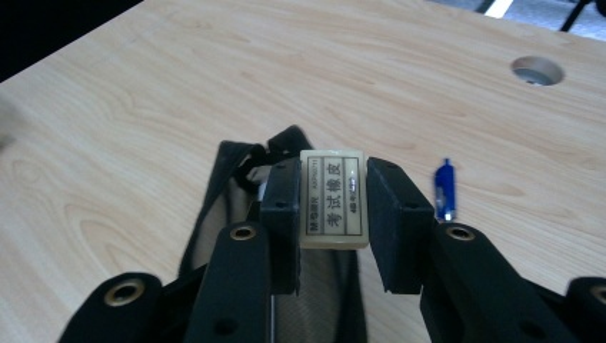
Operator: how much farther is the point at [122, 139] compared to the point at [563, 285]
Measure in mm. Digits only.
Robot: 113
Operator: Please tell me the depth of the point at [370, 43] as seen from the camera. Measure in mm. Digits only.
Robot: 381
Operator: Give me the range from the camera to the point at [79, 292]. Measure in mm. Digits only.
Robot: 233
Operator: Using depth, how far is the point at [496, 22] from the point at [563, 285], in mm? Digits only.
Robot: 325
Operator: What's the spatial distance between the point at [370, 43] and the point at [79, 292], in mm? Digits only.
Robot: 385
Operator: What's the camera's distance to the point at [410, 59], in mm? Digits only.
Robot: 358
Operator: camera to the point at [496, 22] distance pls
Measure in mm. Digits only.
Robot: 385
